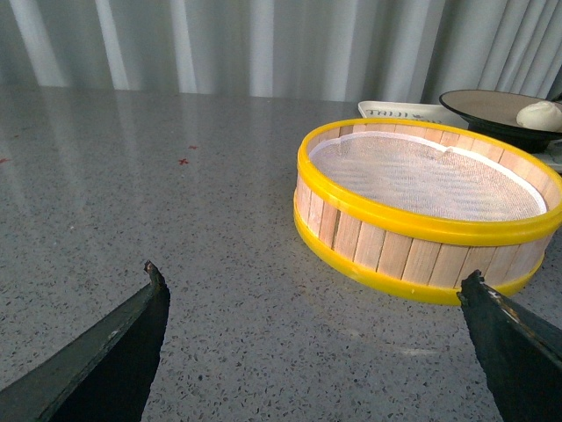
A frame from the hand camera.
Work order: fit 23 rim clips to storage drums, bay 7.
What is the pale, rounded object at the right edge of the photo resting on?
A dark, shallow round pan or dish

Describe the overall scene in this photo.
A round container with wooden-looking slatted sides and yellow rims stands on a dark, speckled surface. Behind it on the right are a dark, shallow round item with a pale, rounded object on it and a whitish tray-like item. Two dark gripper fingers reach in from the lower corners, and a pale panelled wall runs along the back.

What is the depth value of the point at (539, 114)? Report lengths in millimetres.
431 mm.

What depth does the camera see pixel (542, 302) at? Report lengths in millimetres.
253 mm.

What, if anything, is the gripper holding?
The gripper is not holding anything; its fingers are open and empty.

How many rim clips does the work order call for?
The work order calls for 23 rim clips.

